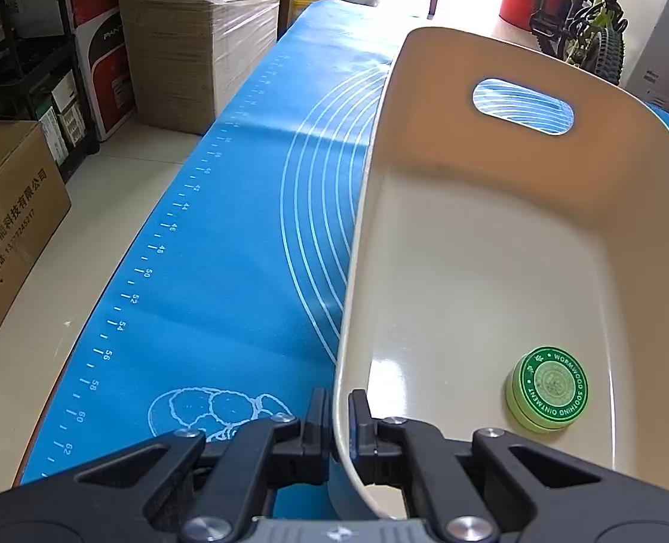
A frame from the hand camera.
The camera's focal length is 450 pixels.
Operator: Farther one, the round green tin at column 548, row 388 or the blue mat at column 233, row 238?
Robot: The blue mat.
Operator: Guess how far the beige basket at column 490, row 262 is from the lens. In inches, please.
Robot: 11.4 in.
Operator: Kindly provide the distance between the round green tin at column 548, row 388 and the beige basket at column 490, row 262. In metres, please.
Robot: 0.101 m.
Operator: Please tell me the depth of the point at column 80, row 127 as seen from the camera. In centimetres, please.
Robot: 90.2 cm.
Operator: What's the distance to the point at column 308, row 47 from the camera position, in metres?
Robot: 0.453 m.
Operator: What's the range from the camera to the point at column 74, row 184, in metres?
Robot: 0.906 m.
